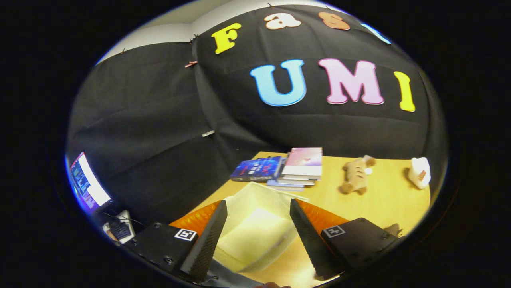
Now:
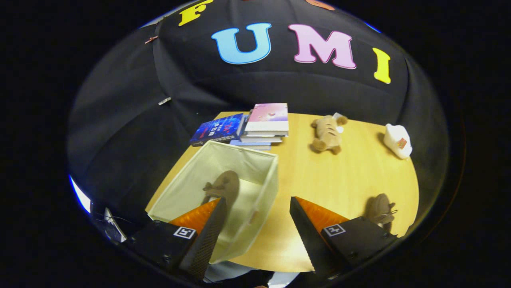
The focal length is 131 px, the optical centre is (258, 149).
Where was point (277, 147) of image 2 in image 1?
[309, 189]
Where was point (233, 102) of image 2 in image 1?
[271, 142]
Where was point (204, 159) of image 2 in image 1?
[245, 197]
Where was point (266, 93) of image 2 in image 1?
[302, 135]
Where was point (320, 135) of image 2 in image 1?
[349, 178]
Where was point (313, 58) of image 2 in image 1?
[344, 98]
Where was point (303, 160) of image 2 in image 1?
[331, 200]
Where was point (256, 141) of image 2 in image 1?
[291, 183]
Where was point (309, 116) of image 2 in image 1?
[342, 159]
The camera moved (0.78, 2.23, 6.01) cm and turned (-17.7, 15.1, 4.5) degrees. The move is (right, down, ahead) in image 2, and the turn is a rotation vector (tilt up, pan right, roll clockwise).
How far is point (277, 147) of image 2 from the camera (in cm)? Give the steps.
Match in image 1: (309, 189)
Lens distortion: too large to triangulate
Estimated depth ≈ 51.9 cm
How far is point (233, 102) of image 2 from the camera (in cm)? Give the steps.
Match in image 1: (271, 142)
Lens distortion: too large to triangulate
Estimated depth ≈ 81.9 cm
